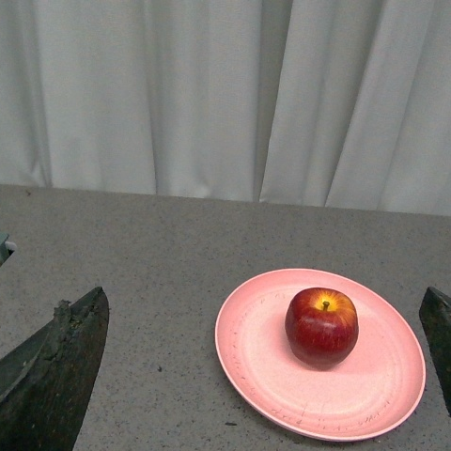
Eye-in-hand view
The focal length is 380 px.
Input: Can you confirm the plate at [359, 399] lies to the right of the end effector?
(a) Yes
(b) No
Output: a
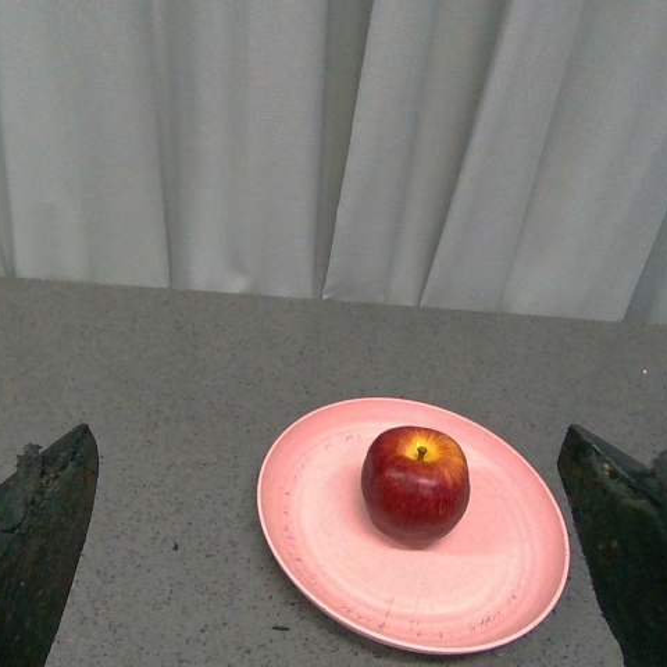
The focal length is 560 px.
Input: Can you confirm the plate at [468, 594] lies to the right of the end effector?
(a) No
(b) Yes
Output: b
